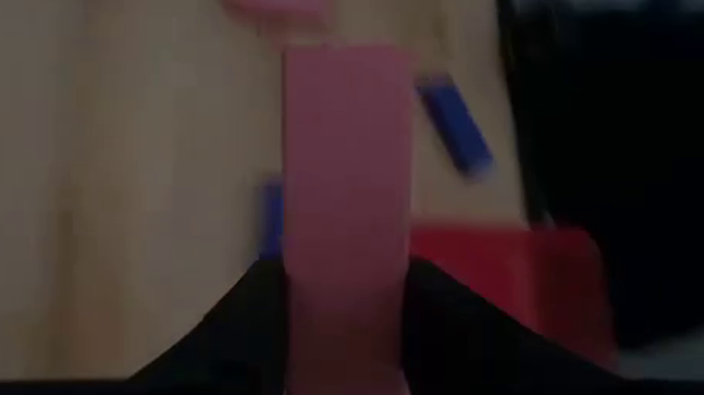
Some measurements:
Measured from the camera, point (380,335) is 0.094 m away.
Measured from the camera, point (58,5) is 0.281 m away.
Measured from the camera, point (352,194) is 0.091 m away.
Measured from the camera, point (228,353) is 0.064 m away.
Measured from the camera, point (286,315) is 0.087 m away.
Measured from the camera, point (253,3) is 0.342 m away.
